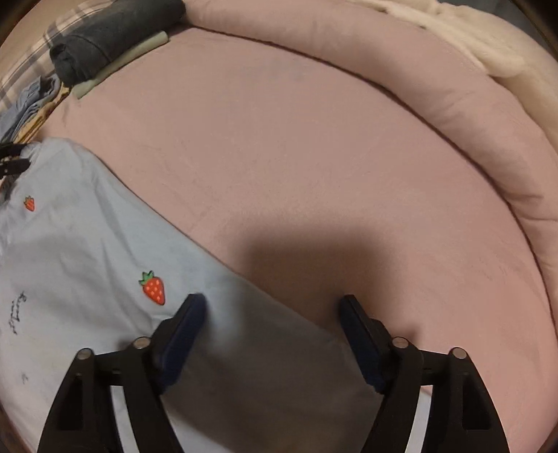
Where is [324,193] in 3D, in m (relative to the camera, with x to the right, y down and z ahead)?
(0.030, -0.022, 0.147)

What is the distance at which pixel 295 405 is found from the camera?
9.4cm

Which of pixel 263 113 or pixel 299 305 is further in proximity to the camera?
pixel 263 113

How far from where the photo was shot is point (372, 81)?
159mm

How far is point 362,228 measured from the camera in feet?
0.452

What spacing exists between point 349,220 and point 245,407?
0.129m

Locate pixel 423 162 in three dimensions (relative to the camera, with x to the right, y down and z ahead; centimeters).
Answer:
(12.3, -5.6, 15.8)

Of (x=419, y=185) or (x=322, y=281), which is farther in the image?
(x=419, y=185)

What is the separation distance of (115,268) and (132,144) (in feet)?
0.381

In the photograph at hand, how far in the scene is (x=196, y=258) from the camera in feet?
0.410

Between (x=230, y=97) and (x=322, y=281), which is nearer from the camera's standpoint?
(x=322, y=281)

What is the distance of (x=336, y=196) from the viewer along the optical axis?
146 mm

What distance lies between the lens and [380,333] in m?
0.077

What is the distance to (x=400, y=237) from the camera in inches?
5.36

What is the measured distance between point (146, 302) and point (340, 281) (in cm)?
11.7

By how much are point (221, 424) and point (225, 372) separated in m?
0.035

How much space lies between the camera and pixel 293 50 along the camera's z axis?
0.599 feet

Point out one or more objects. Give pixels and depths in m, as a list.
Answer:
- pink bed [311, 144]: 0.163 m
- rolled quilt [384, 64]: 0.140 m
